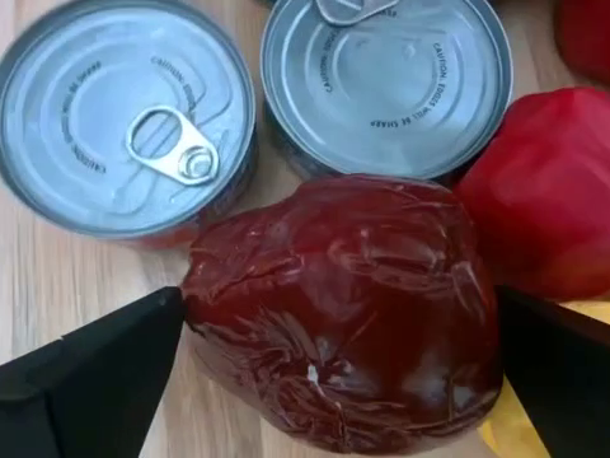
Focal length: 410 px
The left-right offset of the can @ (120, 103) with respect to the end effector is 70 millimetres left.
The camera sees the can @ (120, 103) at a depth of 135 millimetres.
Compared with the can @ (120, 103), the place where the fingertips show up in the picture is lower.
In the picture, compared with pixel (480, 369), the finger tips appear higher.
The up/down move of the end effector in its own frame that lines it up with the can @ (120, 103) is 49 millimetres up.
